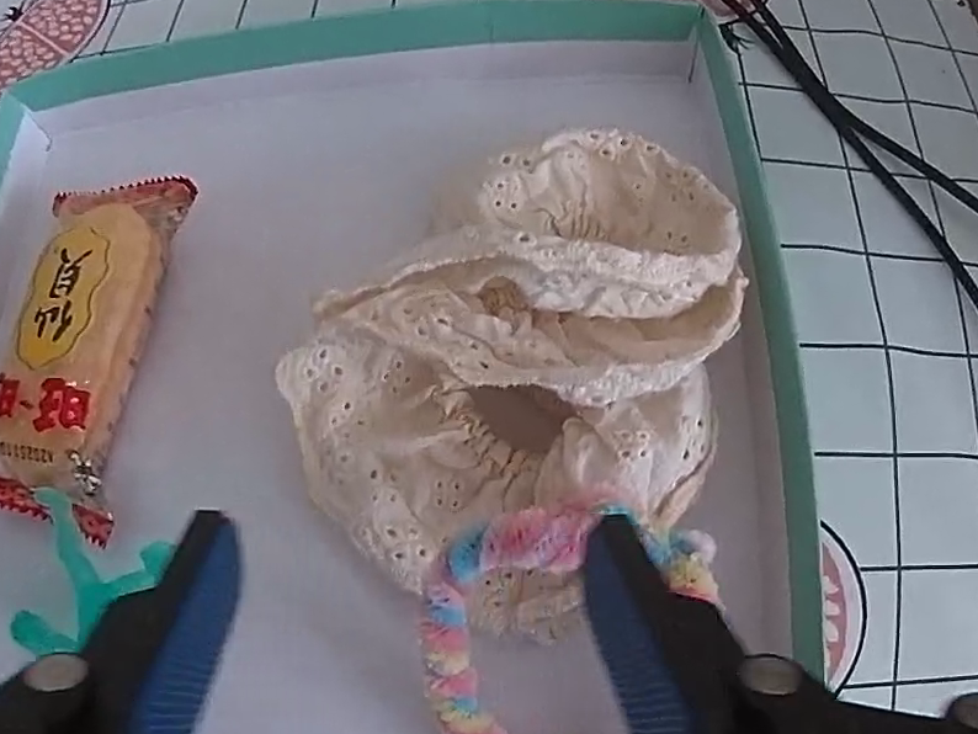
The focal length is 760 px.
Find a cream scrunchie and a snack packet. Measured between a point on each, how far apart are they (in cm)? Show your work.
Cream scrunchie: pixel (524, 362), depth ≈ 14.9 cm
Snack packet: pixel (92, 290), depth ≈ 18.6 cm
Offset in the image plane ≈ 10.7 cm
Depth offset = 18.6 − 14.9 = 3.7 cm
Total distance = √(offset in the image plane² + depth offset²) = √(10.7² + 3.7²) = 11.3 cm
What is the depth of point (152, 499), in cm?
19.1
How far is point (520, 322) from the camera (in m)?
0.154
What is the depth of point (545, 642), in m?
0.160
